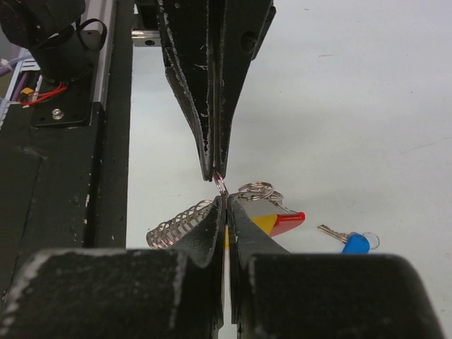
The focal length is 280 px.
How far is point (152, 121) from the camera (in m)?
0.370
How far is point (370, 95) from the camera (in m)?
0.410
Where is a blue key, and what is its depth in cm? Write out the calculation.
Position in the image: (357, 245)
Edges: (345, 244), (369, 244)
Apparent size = 369 - 345 = 24 px
Actual size ≈ 2.4 cm
Depth = focal length * actual size / apparent size = 280 * 2.4 / 24 = 28.0 cm
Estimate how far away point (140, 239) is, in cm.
28.6
